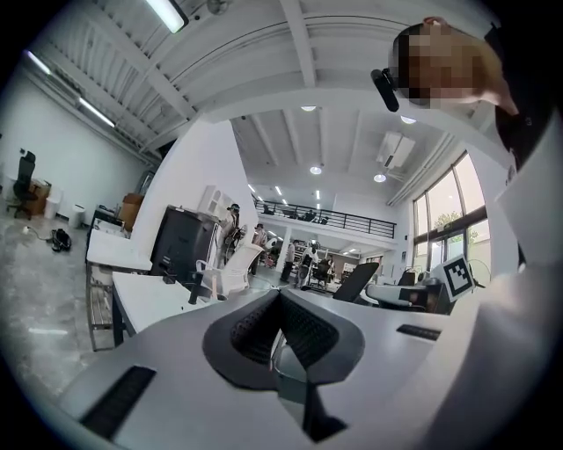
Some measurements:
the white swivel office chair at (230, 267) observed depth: 1.14 meters
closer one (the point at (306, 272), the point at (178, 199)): the point at (178, 199)
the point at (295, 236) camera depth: 6.70 meters
